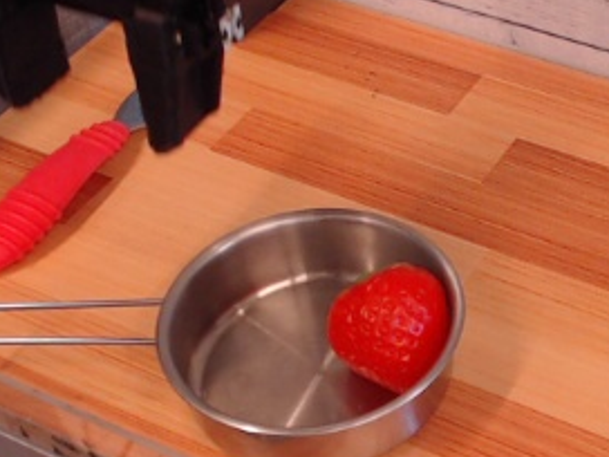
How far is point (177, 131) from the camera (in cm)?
39.6
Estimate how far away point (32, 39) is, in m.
0.419
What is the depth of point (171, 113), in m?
0.389
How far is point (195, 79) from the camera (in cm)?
40.4
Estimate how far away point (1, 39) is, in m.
0.406
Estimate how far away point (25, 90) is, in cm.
42.3
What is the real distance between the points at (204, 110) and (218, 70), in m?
0.016
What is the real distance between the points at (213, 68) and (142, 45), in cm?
3.2
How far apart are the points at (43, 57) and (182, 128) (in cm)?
6.4
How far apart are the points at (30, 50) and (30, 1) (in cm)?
1.5
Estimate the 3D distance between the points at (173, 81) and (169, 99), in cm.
0.7
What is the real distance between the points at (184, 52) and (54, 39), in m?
0.074
